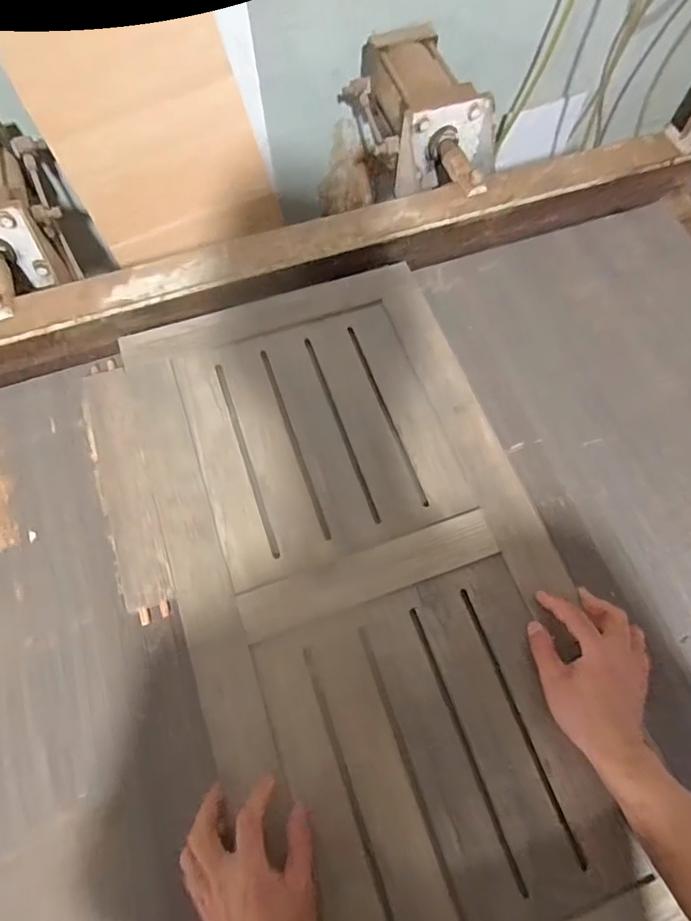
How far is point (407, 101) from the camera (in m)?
0.772
